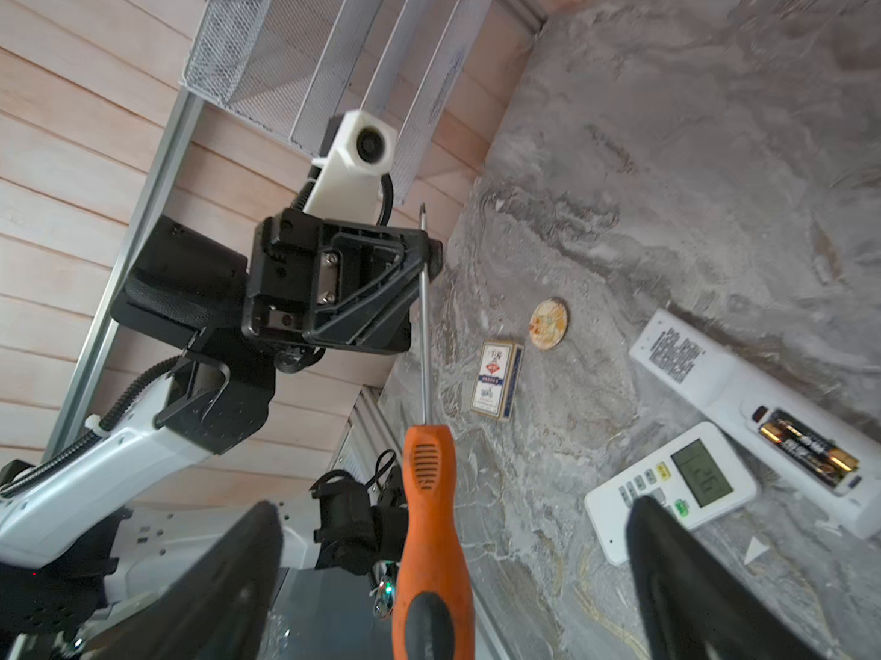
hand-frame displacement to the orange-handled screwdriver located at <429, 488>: Left 0.3 inches, down 1.9 inches, forward 1.9 inches
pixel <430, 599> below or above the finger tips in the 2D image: Below
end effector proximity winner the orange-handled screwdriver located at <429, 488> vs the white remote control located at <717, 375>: The orange-handled screwdriver
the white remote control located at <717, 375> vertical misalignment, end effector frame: Down 4.1 inches
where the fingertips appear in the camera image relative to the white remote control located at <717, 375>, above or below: Below
